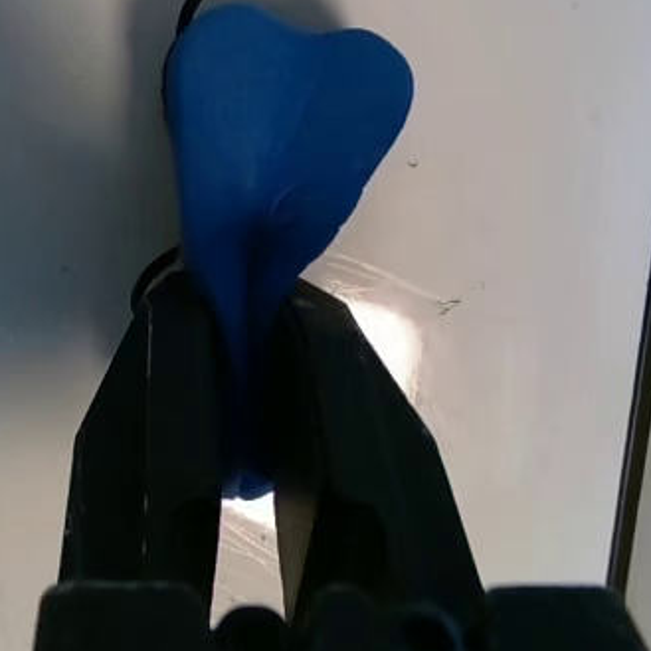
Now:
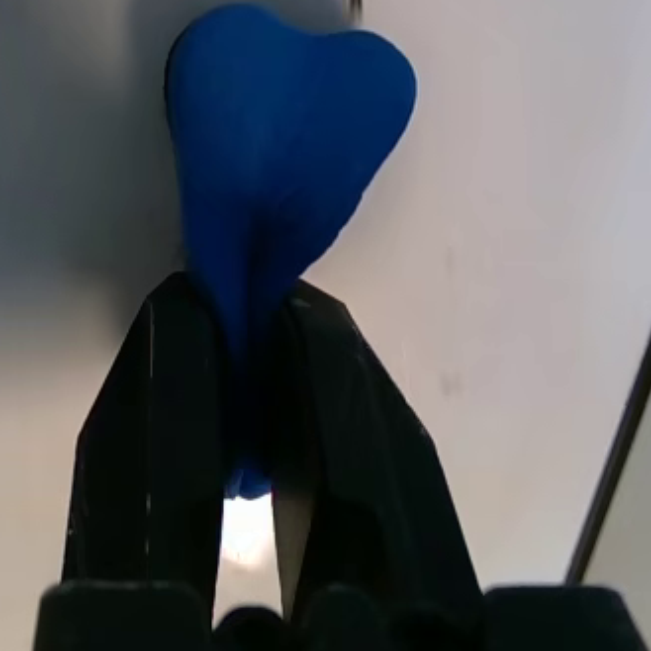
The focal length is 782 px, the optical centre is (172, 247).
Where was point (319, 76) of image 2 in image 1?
moved
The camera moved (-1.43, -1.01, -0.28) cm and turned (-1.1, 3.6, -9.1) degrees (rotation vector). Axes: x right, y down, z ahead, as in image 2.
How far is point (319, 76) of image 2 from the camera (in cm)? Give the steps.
Match in image 1: it moved, so can't triangulate
Depth by eye ≈ 10.6 cm
